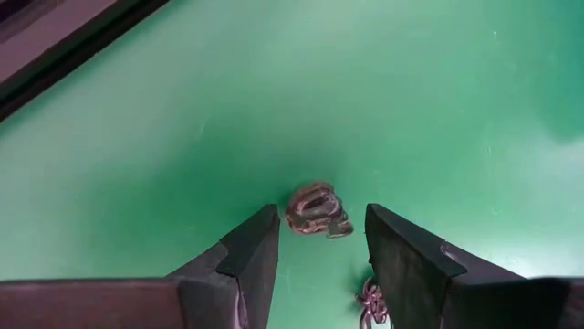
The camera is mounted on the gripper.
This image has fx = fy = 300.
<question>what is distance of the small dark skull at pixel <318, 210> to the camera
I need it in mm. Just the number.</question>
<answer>104</answer>
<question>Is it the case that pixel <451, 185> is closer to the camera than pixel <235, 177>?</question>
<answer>No</answer>
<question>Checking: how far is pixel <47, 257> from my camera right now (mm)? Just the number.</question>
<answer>91</answer>
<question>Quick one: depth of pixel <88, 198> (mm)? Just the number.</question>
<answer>91</answer>
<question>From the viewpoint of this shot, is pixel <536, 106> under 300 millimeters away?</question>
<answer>Yes</answer>
